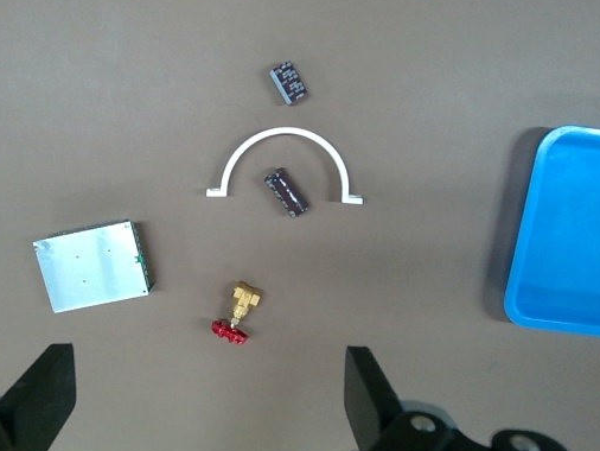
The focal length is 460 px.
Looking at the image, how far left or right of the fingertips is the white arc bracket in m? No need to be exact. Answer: 0.15 m to the right, more or less.
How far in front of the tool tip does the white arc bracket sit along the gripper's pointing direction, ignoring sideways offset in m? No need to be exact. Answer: Roughly 0.42 m.
